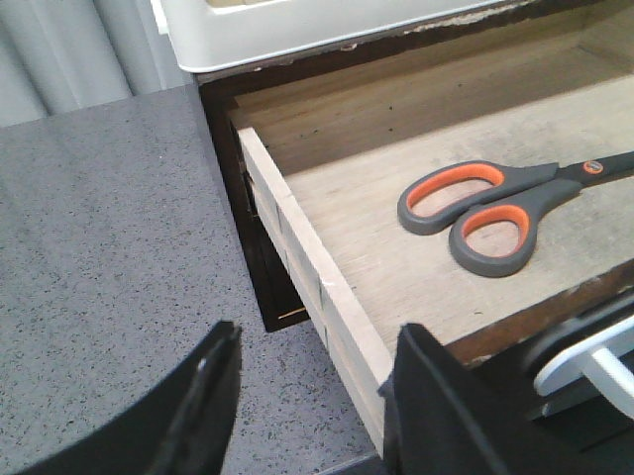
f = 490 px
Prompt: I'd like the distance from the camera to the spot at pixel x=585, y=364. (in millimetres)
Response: Roughly 173 millimetres from the viewpoint.

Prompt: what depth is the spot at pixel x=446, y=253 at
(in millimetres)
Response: Its depth is about 265 millimetres.

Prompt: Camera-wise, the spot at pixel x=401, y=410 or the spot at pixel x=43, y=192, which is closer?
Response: The spot at pixel x=401, y=410 is closest.

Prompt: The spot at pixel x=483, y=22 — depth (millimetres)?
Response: 287 millimetres.

